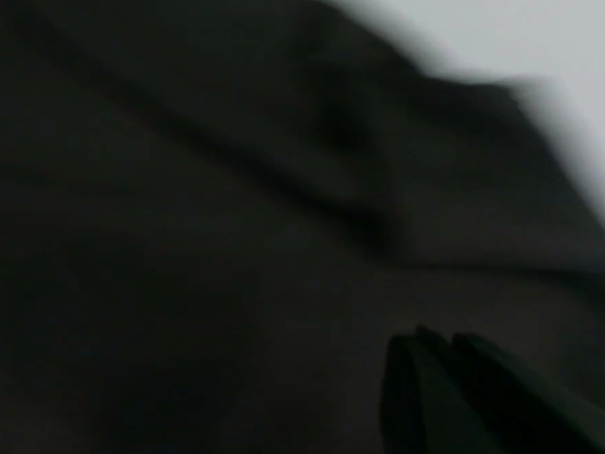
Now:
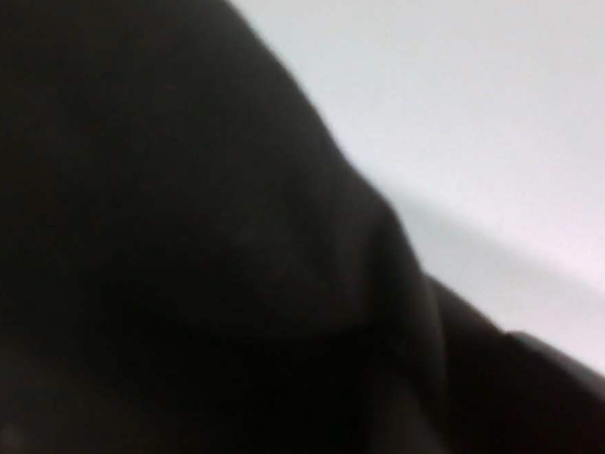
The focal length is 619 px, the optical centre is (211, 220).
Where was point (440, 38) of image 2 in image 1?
out of view
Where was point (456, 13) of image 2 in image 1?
out of view
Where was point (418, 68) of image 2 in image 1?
out of view
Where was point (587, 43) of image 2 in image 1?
out of view
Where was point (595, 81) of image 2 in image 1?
out of view
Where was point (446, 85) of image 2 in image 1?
out of view
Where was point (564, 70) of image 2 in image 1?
out of view
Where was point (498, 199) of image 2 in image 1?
out of view
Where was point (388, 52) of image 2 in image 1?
out of view
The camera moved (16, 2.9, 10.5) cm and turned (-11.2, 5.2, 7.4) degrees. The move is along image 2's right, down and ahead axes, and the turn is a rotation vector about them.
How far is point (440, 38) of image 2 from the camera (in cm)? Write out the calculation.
Same point in image 1: out of view, so can't triangulate
Depth by eye ≈ 12.7 cm
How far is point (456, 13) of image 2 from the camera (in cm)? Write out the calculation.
Same point in image 1: out of view, so can't triangulate
Depth by eye ≈ 12.7 cm
